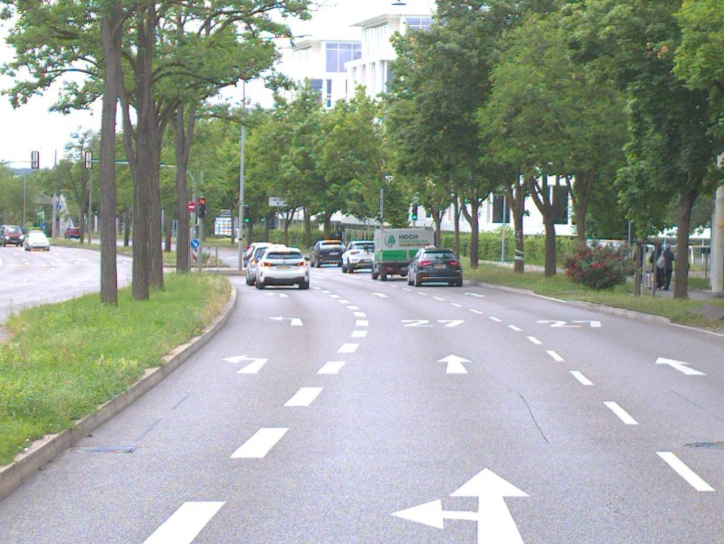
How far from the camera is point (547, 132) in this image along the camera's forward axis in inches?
2980

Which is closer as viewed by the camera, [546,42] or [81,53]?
[81,53]

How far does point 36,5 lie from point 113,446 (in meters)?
34.9

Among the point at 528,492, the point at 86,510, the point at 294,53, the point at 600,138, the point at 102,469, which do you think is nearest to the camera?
the point at 86,510

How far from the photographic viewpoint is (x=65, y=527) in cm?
1356

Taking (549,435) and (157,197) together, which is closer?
(549,435)

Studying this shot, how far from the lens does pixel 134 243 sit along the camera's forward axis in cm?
4523

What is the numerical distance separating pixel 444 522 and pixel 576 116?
61571 mm

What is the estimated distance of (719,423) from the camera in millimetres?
21740

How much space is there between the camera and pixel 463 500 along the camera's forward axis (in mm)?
14986

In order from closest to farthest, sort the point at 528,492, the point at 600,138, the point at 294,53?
the point at 528,492 < the point at 294,53 < the point at 600,138

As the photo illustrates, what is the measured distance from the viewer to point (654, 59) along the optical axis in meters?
52.7

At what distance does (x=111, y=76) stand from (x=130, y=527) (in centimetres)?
4173

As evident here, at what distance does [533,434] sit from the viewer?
795 inches

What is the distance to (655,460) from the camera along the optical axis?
17.8 m

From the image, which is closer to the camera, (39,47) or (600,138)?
(39,47)

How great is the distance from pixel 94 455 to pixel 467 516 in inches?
194

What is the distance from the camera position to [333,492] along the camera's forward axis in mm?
15481

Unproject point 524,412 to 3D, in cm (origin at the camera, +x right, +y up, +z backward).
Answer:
(157, -135, -2303)

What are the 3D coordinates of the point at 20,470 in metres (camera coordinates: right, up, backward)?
(-2.19, -1.26, -15.26)

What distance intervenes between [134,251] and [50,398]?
26.7 m

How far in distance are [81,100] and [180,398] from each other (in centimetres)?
4148

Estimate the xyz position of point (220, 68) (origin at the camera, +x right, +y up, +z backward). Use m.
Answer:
(-3.17, 4.49, -53.21)
